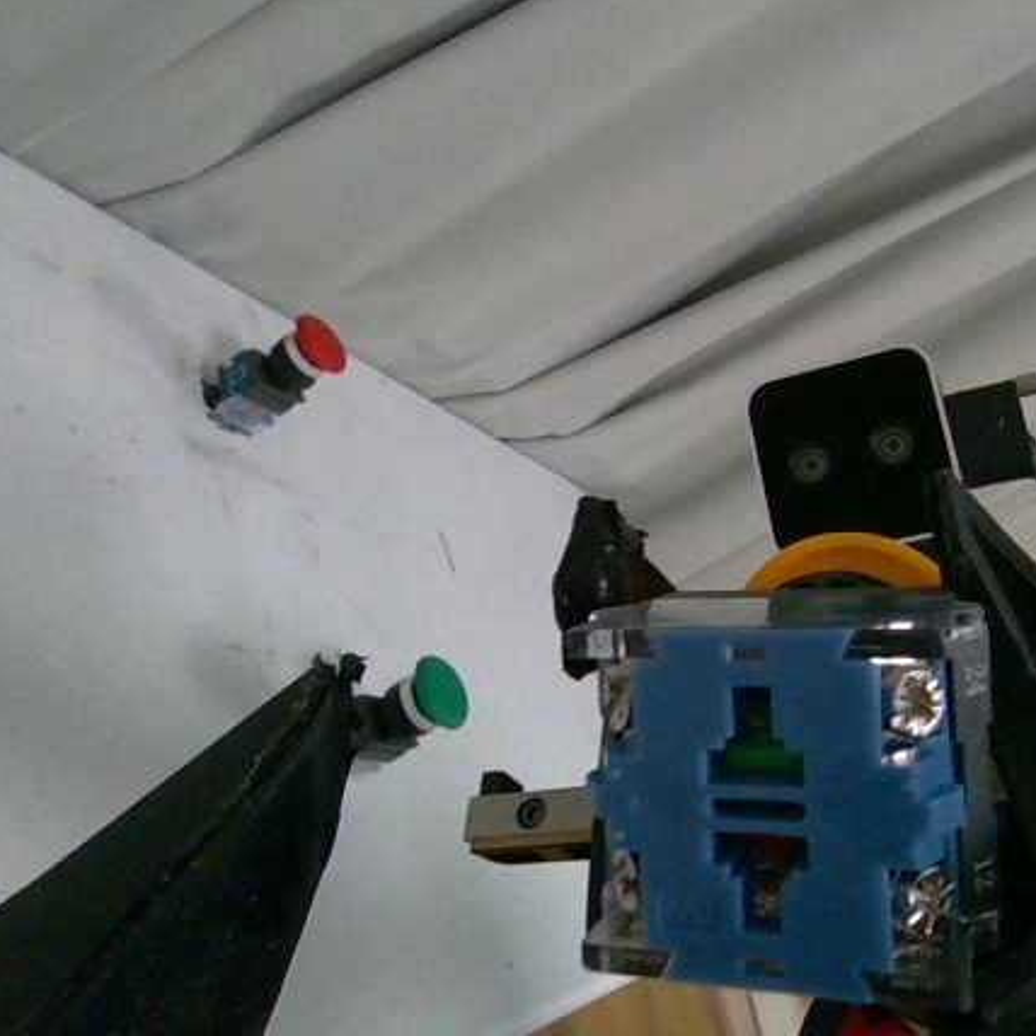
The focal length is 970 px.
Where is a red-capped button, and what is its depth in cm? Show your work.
Position in the image: (313, 347)
Opposite edges: (296, 324), (342, 370)
Size in pixels = sqrt((342 - 296)^2 + (370 - 324)^2) = 65 px
Physical size ≈ 3.5 cm
Depth = focal length * physical size / size in pixels = 970 * 3.5 / 65 = 52.2 cm
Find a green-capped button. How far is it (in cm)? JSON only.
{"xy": [436, 691], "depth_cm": 46.2}
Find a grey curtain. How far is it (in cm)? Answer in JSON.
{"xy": [891, 93], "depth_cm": 64.4}
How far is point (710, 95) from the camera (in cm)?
60.1
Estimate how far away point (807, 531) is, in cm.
22.4
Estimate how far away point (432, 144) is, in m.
0.56
